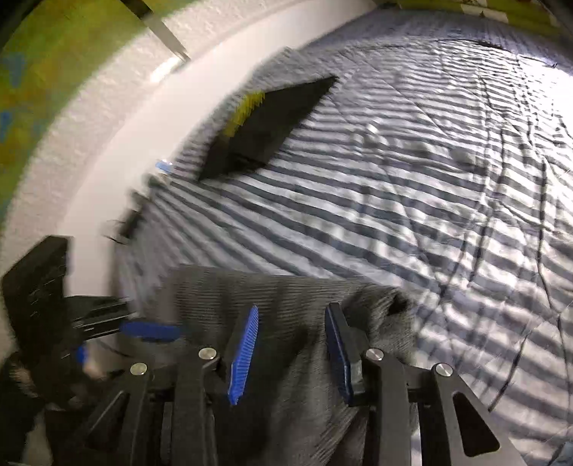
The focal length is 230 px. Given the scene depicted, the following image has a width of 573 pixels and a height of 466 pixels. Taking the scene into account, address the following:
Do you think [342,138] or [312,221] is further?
[342,138]

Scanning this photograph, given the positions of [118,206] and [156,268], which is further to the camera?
[118,206]

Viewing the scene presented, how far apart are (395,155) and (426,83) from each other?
0.637 feet

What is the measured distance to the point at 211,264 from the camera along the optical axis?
292 mm

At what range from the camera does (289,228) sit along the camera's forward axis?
0.842ft

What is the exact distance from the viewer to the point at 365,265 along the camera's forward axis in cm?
19.2

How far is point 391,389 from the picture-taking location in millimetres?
53

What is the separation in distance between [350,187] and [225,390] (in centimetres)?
22.6

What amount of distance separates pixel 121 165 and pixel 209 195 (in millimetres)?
368

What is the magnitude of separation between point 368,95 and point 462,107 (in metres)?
0.15

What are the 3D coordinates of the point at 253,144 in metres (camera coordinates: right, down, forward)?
(-0.054, -0.148, 0.371)

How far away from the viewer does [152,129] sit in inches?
21.15

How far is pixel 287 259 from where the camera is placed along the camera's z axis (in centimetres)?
23.7

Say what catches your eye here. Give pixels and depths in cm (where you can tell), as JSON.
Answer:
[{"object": "striped bedspread", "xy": [403, 194], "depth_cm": 20.5}, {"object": "white wall", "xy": [102, 159], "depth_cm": 46.1}, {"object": "grey garment", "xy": [289, 385]}]

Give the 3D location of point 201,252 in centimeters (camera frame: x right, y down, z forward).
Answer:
(-12.1, 2.7, 31.7)

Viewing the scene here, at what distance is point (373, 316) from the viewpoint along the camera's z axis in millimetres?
127

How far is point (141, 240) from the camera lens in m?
0.46

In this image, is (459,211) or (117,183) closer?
(459,211)
